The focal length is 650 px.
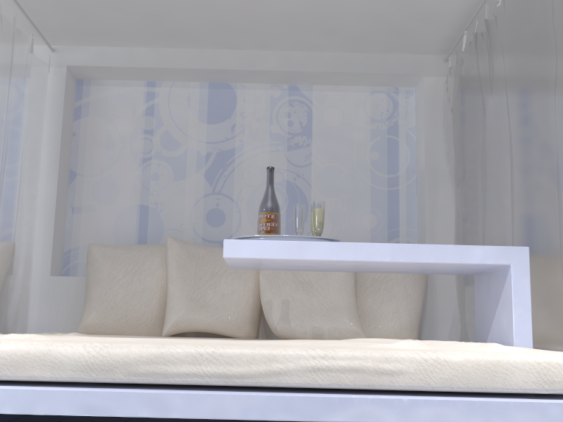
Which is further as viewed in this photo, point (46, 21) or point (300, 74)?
point (300, 74)

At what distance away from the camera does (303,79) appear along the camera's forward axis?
12.5 feet

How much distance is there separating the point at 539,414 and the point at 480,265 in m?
0.94

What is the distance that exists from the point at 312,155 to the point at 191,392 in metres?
2.53

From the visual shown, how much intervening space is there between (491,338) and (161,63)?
231cm

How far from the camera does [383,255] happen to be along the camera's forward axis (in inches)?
89.5

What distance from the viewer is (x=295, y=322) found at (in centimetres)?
314

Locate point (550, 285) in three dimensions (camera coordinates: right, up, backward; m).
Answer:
(0.94, -0.26, -2.29)

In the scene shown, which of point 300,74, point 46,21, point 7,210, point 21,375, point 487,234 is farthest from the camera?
point 300,74

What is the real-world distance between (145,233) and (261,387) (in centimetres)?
227

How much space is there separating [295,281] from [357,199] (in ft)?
2.39

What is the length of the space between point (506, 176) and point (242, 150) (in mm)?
1572

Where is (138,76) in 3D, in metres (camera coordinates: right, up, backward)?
(-0.83, 0.78, -3.81)

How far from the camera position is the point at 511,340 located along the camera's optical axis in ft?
7.37

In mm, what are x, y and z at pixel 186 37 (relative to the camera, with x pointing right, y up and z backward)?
(-513, 940, -3551)

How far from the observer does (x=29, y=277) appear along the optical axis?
335 cm

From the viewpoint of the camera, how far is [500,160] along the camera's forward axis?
9.25 ft

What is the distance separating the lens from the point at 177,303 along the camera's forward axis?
126 inches

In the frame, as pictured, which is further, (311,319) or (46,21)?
(46,21)

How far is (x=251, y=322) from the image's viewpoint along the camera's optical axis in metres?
3.29

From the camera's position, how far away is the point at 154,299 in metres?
3.28

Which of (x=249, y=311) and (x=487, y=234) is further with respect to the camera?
(x=249, y=311)

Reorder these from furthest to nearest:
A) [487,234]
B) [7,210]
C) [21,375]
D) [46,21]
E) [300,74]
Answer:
[300,74] > [46,21] > [7,210] > [487,234] > [21,375]
